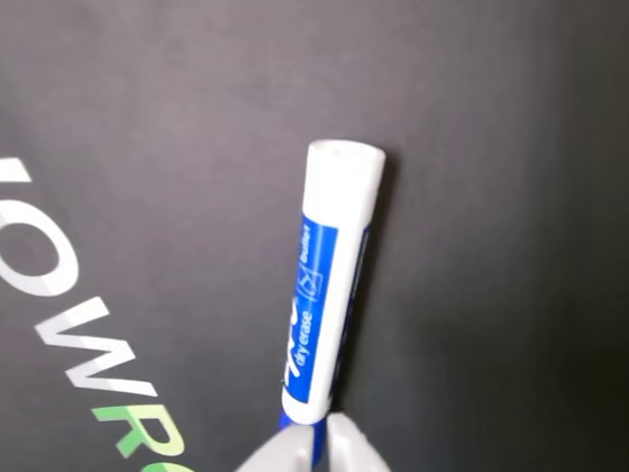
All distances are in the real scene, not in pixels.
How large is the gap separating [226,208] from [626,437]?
15.2 cm

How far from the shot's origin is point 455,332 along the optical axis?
0.122 m

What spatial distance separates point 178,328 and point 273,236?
54 mm

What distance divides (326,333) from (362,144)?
0.170ft

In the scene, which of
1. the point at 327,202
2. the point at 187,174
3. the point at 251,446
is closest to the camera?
the point at 327,202

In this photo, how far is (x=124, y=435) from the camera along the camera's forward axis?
17.0 cm

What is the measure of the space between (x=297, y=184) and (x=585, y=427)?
126mm

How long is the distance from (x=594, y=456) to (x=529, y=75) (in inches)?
5.18

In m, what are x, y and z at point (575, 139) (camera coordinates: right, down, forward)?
(0.062, -0.023, 0.096)

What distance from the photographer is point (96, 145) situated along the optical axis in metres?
0.113

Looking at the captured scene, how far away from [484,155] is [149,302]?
115mm

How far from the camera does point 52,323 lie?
0.479ft

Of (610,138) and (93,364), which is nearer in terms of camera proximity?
(610,138)

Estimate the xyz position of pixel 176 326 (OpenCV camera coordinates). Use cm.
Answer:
(-4.9, 3.2, 13.8)

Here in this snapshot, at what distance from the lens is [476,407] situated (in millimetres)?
133

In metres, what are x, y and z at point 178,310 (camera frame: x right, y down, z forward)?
(-0.048, 0.026, 0.134)

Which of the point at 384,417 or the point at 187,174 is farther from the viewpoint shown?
the point at 384,417

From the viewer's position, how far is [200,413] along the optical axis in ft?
0.510

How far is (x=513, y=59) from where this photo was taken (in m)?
0.091

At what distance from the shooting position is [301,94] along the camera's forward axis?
10.0cm

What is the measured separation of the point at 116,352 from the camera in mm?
147

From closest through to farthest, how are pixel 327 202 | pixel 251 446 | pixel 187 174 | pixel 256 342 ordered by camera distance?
pixel 327 202, pixel 187 174, pixel 256 342, pixel 251 446

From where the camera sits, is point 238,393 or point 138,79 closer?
point 138,79
